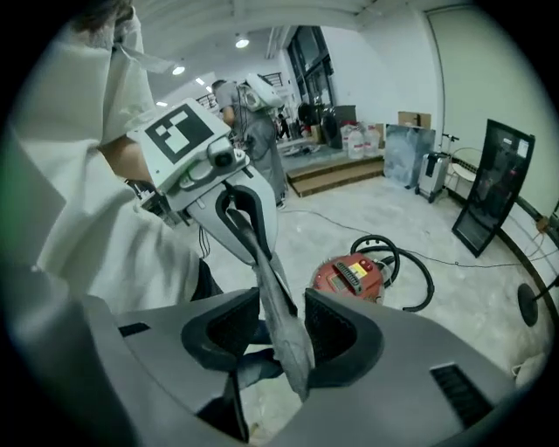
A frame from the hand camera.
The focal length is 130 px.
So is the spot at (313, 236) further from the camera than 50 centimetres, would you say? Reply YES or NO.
YES
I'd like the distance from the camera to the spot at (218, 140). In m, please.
0.099 metres
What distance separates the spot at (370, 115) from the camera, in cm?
185.1 centimetres
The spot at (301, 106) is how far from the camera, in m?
4.059 metres
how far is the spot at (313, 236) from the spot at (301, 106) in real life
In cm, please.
555.3 centimetres
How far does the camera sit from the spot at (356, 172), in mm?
1813 millimetres
